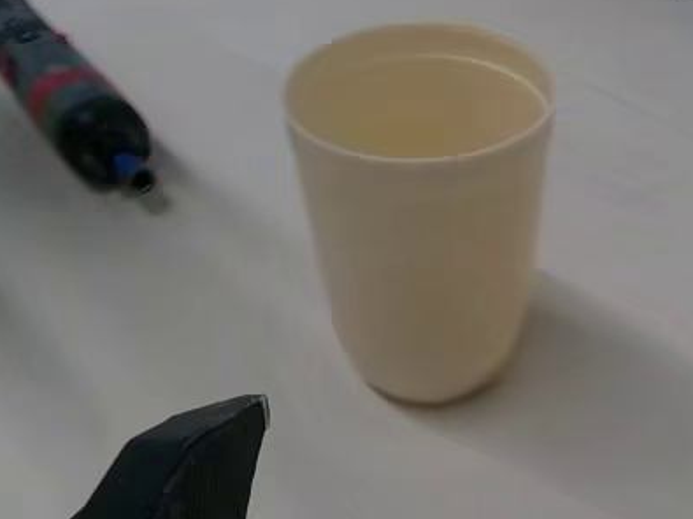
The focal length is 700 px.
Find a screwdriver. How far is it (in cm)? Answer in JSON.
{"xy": [50, 79], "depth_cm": 26.7}
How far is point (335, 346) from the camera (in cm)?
21.5
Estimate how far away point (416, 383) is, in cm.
19.1
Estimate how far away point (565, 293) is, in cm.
22.8
